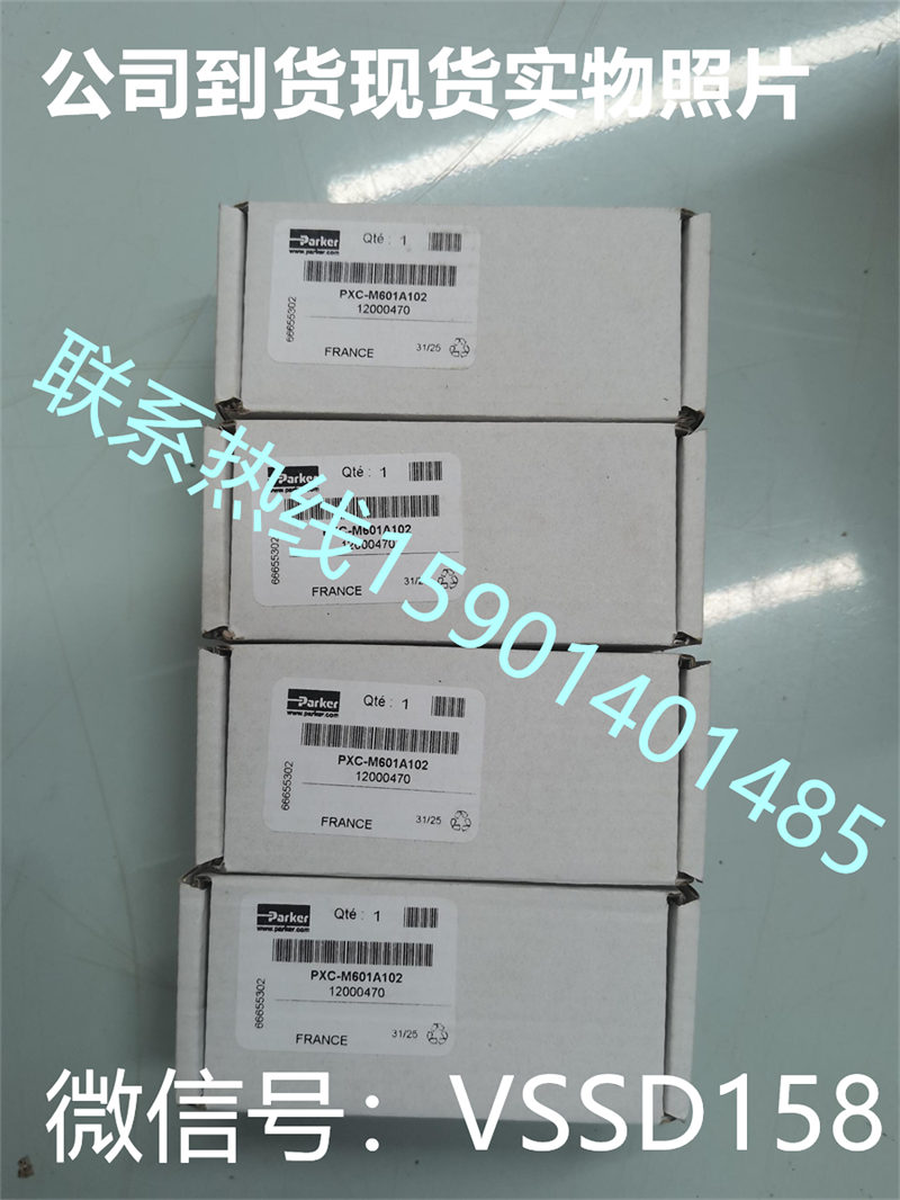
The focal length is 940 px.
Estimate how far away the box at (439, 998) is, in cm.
32.2
